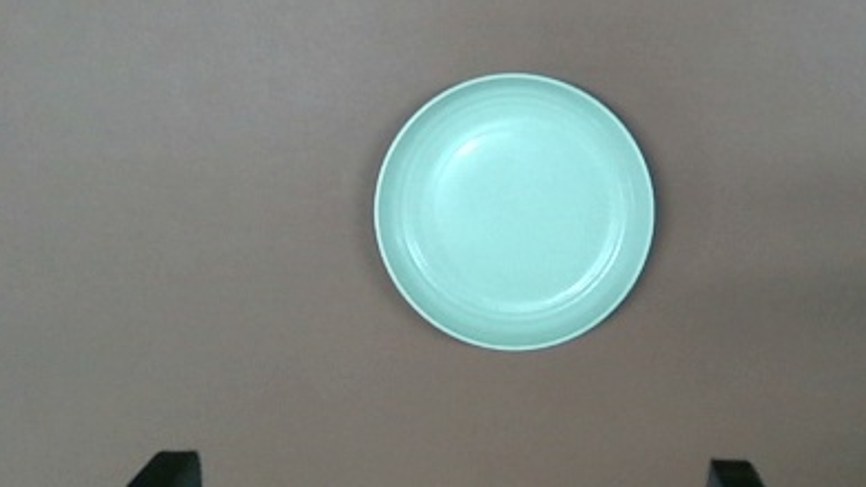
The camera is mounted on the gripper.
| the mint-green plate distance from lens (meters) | 0.64 |
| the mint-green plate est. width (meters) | 0.20 |
